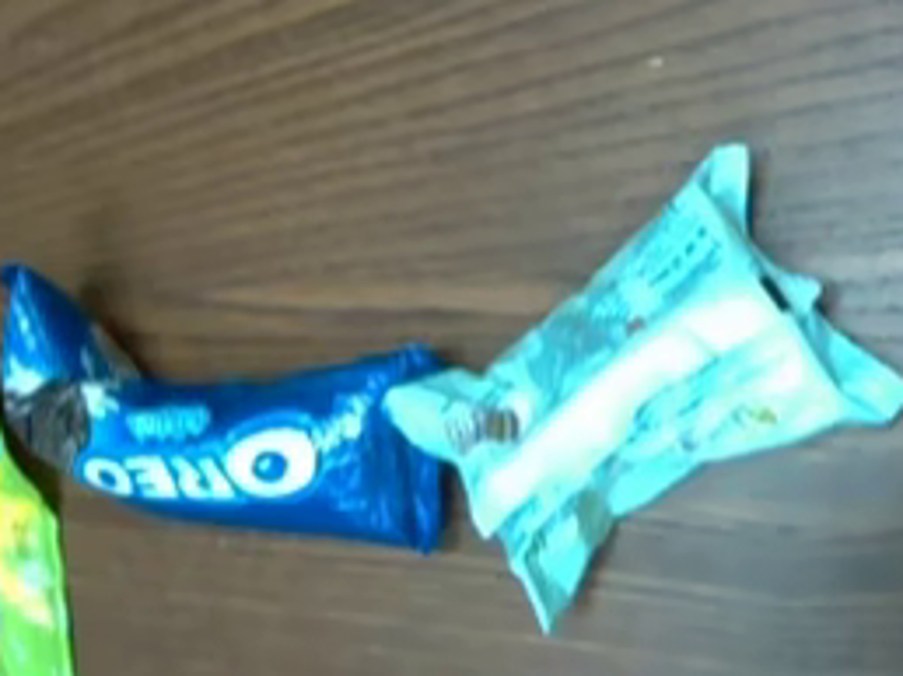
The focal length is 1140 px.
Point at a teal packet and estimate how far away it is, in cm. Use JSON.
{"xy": [684, 369], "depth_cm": 27.8}
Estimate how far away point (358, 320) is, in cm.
36.8
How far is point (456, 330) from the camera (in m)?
0.35
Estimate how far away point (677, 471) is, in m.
0.31
